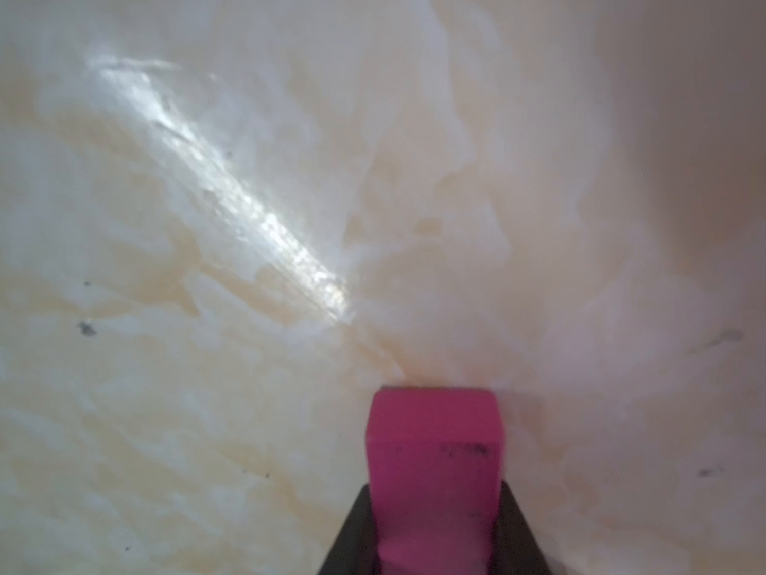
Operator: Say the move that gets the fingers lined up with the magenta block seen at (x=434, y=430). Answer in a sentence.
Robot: For a straight-on approach to the magenta block, shift the end effector 2 millimetres right and 34 millimetres up.
